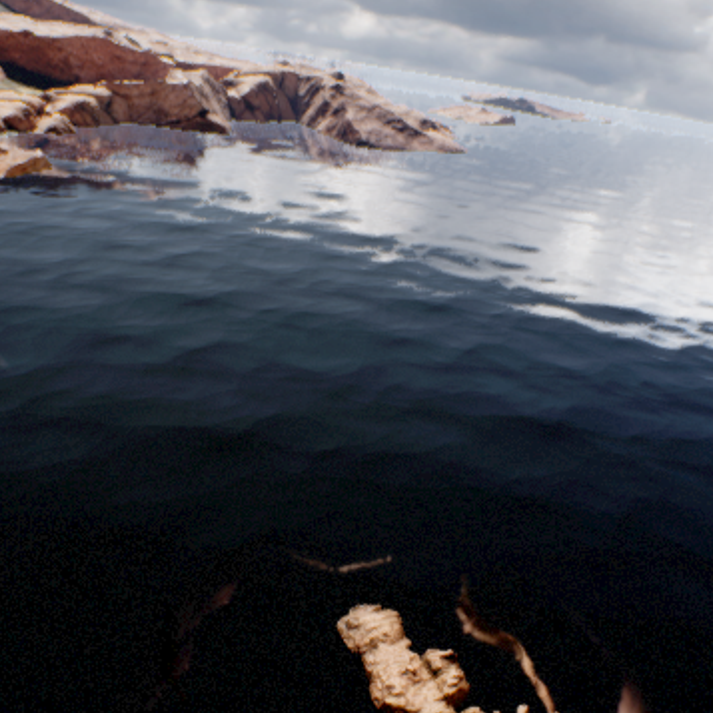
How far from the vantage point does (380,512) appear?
1178 inches

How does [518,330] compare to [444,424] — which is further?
[518,330]

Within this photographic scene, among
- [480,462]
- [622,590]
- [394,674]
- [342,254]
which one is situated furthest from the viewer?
[342,254]

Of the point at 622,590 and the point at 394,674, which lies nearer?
the point at 394,674

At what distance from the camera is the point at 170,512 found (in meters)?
28.0

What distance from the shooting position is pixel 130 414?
115 ft

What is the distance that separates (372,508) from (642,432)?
2077 centimetres

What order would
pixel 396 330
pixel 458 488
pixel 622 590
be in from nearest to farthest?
pixel 622 590 < pixel 458 488 < pixel 396 330

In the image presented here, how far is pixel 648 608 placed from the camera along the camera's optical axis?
85.5 feet

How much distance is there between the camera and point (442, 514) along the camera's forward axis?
3037cm

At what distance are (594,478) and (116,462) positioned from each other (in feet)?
83.5

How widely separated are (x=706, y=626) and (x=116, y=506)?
26.1 meters

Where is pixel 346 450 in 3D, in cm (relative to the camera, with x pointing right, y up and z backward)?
(-54, -515, -3445)

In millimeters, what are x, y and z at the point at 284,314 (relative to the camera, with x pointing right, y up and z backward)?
(-5570, 3061, -50940)

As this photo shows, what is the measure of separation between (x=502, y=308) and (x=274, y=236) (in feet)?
84.0

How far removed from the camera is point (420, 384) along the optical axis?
4293 cm

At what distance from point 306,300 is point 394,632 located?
3540cm

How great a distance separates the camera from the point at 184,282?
5428cm

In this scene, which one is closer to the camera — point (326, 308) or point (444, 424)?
point (444, 424)

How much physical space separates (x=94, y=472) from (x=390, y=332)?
2638 cm

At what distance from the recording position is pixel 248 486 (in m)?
30.5

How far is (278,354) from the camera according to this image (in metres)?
44.3

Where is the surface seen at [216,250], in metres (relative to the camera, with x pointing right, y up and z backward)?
(-13.21, 9.69, -63.15)
